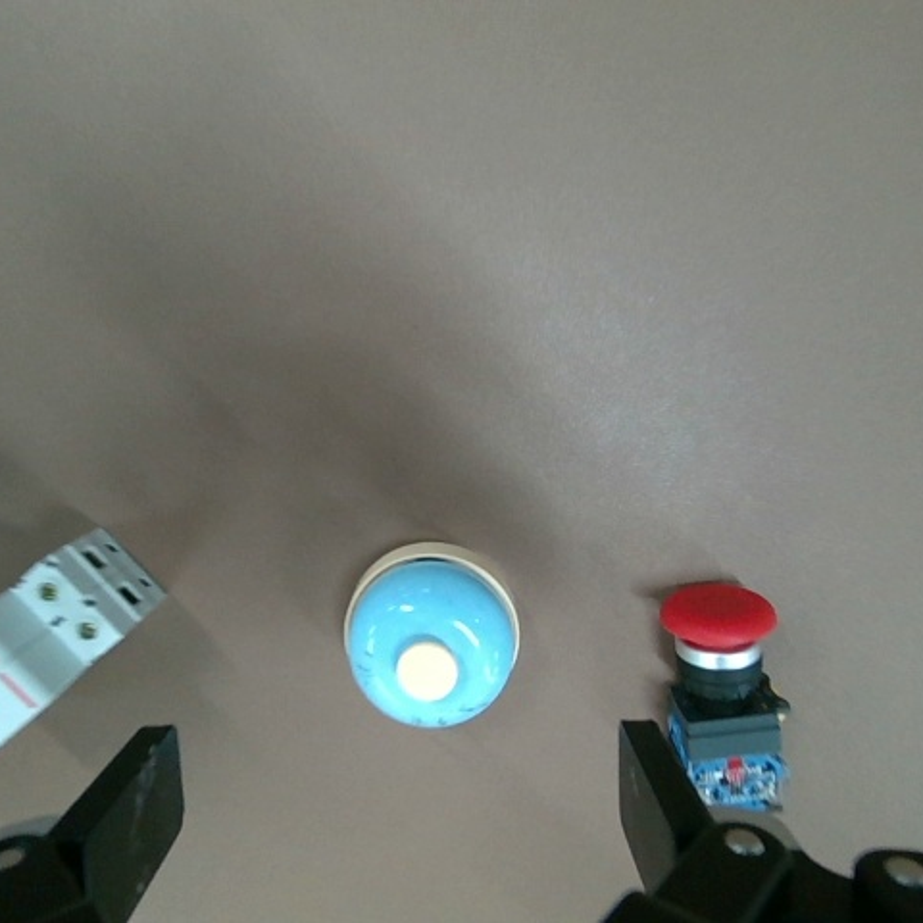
In pixel coordinates, is x of the white breaker near (14, 652) minus x of the red-capped button near (720, 616) positive or negative? negative
If the image were rotated 180 degrees, which side of the white breaker near (14, 652) would the red-capped button near (720, 616) be on, left or right? left
